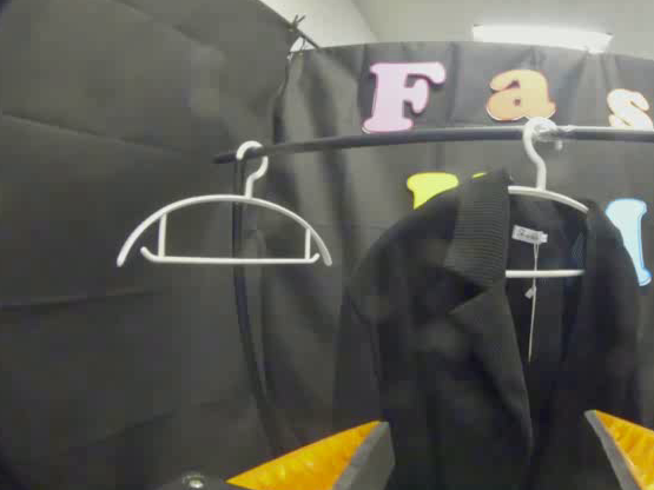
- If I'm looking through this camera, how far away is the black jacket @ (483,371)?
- 0.30 m
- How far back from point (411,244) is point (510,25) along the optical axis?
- 1.83 m
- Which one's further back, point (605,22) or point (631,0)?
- point (605,22)
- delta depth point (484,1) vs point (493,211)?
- 1.72 m
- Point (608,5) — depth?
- 1.54 m
